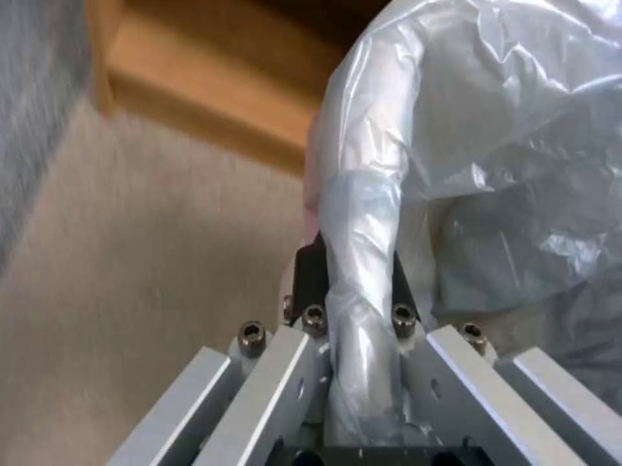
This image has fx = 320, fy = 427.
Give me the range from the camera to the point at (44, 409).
28.1 cm
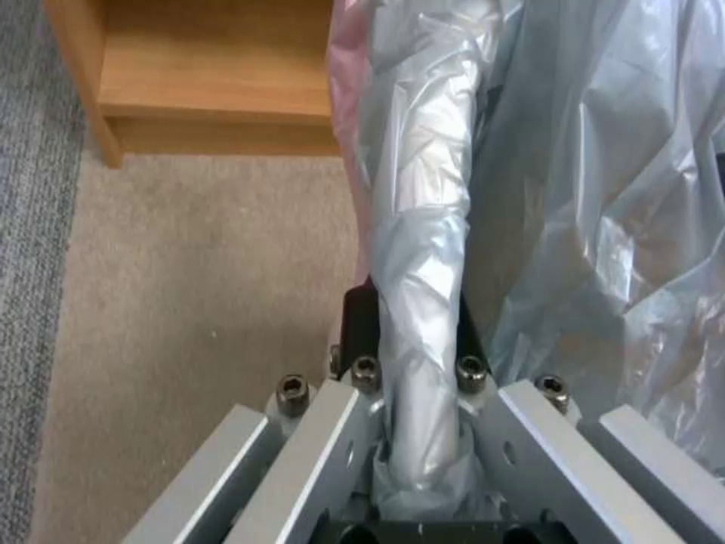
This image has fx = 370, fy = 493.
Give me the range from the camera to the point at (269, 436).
8.7 cm
